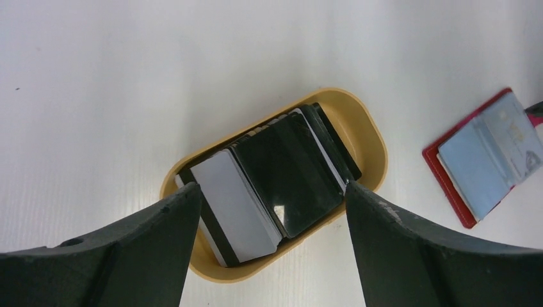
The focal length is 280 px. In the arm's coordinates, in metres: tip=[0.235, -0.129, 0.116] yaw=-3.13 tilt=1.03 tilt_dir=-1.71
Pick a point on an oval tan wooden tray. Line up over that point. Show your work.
Oval tan wooden tray: pixel (346, 111)
Spot straight below the gripper: (252, 189)
Gap right in the picture ≈ 0.093 m
Gap up in the picture ≈ 0.073 m
Picture right, in the arm's axes = (cos(yaw), sin(yaw)) = (cos(-3.13), sin(-3.13)) = (-1.000, -0.012)
Picture up, in the arm's axes = (-sin(yaw), cos(yaw)) = (0.012, -1.000)
Move = gap right × picture right + gap up × picture up = 0.093 × (-1.000, -0.012) + 0.073 × (0.012, -1.000) = (-0.092, -0.074) m
Target = tip + move = (0.235, -0.129) + (-0.092, -0.074) = (0.143, -0.203) m
Length of the move = √((-0.092)² + (-0.074)²) = 0.118 m
Lined up before moving (within 0.02 m)? 0.118 ≥ 0.02, so no
